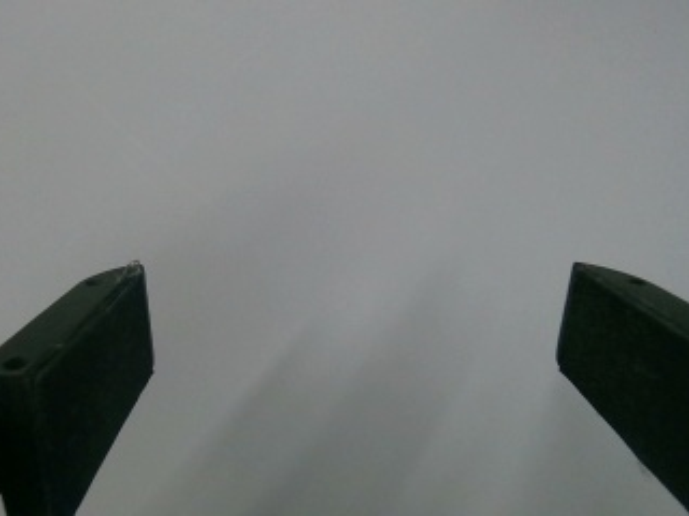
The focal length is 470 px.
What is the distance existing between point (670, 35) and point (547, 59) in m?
0.052

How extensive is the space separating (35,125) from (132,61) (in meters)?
0.056

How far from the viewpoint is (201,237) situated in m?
0.165

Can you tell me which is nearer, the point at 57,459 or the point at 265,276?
the point at 57,459

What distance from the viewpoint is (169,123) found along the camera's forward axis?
0.197 meters

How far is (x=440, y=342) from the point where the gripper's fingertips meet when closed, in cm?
4.3

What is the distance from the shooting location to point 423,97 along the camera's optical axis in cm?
19.7

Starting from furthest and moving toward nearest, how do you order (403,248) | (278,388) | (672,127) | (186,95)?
(186,95) → (672,127) → (403,248) → (278,388)

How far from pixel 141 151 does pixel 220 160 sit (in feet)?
0.119

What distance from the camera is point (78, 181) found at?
182 mm

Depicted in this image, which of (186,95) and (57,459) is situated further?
(186,95)

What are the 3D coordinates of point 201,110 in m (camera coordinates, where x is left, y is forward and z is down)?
(0.063, 0.200, -0.065)

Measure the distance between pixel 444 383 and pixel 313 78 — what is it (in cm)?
14.3

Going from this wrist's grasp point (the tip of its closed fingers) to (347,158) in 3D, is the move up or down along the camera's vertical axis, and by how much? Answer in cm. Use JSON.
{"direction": "up", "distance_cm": 4.6}

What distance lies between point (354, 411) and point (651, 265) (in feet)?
0.337

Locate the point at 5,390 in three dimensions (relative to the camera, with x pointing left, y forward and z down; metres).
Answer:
(0.042, 0.054, 0.016)

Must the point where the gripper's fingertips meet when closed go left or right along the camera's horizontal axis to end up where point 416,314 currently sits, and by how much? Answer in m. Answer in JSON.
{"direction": "right", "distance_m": 0.022}

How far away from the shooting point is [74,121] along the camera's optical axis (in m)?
0.201

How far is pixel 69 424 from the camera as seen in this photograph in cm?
6.2

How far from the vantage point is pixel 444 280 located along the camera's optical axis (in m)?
0.152

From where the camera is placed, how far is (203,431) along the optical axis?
5.09 inches

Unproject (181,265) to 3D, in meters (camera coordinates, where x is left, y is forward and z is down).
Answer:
(0.057, 0.159, 0.003)

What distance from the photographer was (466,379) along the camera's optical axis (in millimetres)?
135

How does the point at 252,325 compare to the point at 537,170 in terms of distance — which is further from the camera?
the point at 537,170

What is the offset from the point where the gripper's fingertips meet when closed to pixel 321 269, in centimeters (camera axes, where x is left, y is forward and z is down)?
(0.7, 4.2, -0.4)

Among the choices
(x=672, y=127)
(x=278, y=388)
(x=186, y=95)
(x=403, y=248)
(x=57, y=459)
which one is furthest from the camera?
(x=186, y=95)

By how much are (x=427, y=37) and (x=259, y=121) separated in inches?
3.50
